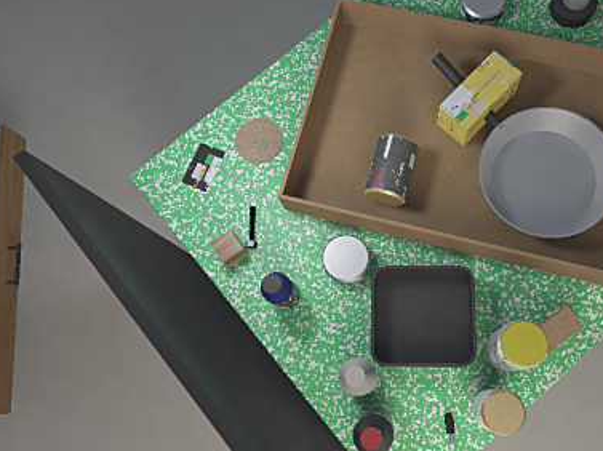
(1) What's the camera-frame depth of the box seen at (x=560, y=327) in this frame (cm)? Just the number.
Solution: 92.1
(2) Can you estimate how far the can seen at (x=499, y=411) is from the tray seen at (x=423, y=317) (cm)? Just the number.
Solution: 22.0
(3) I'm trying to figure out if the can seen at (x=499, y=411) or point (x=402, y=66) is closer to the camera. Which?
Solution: can seen at (x=499, y=411)
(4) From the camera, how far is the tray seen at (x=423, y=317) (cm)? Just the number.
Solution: 100.5
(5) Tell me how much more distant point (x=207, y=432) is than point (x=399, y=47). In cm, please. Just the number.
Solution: 53.1
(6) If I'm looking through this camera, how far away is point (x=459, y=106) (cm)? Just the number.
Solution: 101.6
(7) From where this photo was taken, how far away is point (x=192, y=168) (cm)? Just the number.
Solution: 115.2
